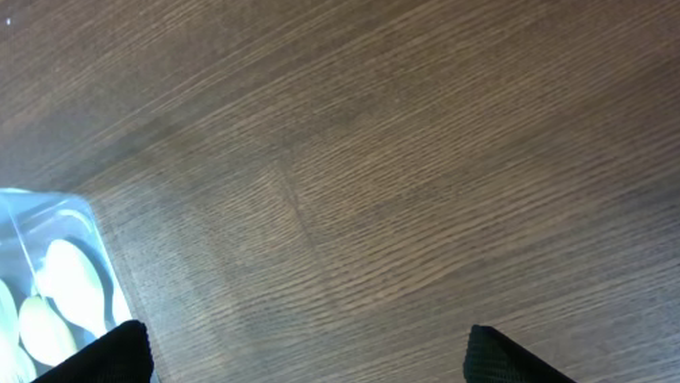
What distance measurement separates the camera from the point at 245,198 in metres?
0.264

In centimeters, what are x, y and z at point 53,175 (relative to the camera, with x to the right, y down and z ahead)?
(-19.6, -1.1, 28.4)

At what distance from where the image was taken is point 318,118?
10.08 inches

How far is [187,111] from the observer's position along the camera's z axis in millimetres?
268

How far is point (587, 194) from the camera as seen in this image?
0.235 m

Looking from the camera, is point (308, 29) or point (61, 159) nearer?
point (308, 29)

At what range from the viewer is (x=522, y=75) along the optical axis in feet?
0.784

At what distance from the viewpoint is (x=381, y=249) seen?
0.252 meters

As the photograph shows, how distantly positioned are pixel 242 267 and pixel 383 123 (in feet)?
0.392

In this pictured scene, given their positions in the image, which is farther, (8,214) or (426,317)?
(8,214)

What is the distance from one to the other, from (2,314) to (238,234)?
18.6 centimetres

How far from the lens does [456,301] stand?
0.246m

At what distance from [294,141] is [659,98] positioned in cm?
19.0

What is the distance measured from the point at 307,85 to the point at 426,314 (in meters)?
0.147

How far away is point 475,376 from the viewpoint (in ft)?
0.308

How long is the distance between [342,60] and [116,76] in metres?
0.149

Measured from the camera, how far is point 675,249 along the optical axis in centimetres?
23.0

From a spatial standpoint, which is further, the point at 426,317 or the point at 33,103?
the point at 33,103

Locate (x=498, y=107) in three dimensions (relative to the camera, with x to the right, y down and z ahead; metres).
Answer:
(0.084, -0.045, 0.241)

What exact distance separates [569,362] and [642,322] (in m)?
0.040

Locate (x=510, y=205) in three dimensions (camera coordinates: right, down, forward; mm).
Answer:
(90, 7, 241)
